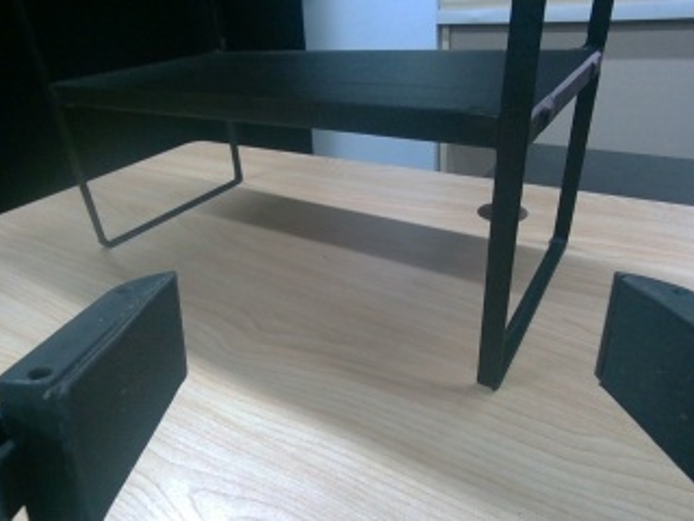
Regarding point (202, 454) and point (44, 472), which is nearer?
point (44, 472)

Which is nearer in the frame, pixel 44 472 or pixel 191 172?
pixel 44 472

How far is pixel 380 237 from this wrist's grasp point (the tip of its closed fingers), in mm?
446

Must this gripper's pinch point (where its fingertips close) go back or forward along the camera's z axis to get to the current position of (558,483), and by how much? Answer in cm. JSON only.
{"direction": "forward", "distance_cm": 16.1}

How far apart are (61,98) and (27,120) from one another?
0.680 meters

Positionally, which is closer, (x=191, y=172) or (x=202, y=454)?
(x=202, y=454)

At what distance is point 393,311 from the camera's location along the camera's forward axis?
1.422 ft

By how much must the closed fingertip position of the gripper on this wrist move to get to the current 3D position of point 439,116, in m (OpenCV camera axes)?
(0.044, -0.091, 0.157)

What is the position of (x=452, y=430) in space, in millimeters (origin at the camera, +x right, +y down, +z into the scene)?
(70, 113, 312)

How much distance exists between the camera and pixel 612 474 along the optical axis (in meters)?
0.275

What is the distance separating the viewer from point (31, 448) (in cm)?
6.1

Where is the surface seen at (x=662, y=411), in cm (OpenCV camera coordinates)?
(5.5, 2.6, 8.1)

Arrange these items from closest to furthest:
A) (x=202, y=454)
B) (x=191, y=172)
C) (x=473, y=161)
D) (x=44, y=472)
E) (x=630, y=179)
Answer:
(x=44, y=472) → (x=202, y=454) → (x=191, y=172) → (x=630, y=179) → (x=473, y=161)

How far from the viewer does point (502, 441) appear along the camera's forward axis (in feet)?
0.992

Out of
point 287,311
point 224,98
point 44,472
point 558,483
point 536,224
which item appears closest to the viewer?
point 44,472

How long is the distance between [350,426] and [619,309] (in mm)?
260

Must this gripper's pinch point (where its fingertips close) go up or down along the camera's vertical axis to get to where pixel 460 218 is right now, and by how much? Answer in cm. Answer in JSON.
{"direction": "up", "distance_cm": 6.1}

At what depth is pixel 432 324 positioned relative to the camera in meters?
0.412

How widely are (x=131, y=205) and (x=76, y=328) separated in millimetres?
685

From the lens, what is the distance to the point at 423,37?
1646mm

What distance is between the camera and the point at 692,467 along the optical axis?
76mm

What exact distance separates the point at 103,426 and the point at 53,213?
745mm

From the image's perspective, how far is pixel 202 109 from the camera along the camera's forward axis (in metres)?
0.374

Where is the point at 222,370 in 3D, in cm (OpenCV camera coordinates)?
(-10.1, 8.8, 37.9)

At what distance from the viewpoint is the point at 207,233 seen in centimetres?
59.9

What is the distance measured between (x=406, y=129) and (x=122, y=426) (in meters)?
0.245

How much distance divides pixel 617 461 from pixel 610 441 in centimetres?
1.4
